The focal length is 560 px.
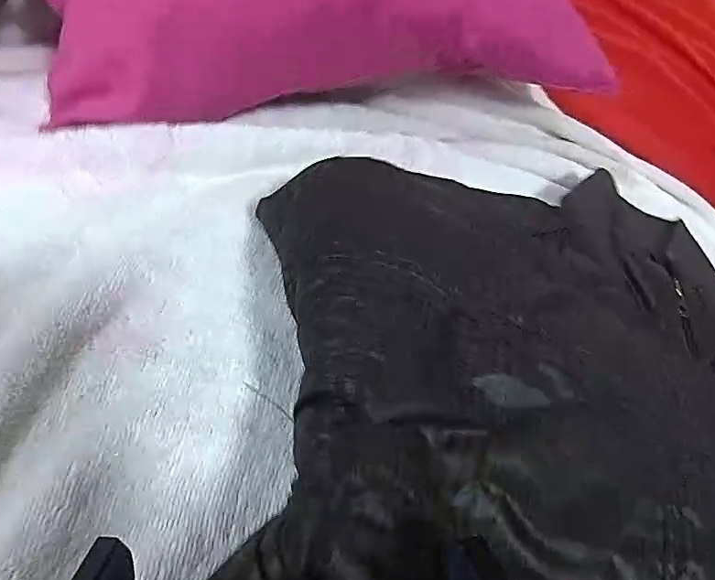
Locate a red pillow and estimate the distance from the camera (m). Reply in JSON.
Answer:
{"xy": [663, 39], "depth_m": 0.634}

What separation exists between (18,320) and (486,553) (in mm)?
169

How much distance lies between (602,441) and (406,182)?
15.3cm

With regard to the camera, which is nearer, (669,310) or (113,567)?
(113,567)

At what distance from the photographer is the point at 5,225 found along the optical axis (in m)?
0.20

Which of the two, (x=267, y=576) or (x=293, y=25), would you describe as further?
(x=293, y=25)

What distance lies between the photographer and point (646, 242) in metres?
0.35

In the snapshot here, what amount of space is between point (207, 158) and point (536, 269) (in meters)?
0.16

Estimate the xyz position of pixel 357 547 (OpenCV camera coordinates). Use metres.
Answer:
(0.001, 0.060, 0.122)

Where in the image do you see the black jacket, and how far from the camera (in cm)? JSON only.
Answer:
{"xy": [544, 467], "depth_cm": 15.1}

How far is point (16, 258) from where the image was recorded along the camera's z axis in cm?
19.0

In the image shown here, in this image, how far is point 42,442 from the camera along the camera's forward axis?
0.481 ft

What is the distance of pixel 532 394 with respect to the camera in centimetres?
17.1

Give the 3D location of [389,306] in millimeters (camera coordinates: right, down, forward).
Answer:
(11, 6, 189)

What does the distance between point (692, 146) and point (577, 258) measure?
0.50m

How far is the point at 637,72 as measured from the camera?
0.62 metres

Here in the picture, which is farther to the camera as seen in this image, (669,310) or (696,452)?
(669,310)

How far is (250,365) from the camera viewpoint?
7.69 inches

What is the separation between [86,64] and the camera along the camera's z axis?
0.821 feet
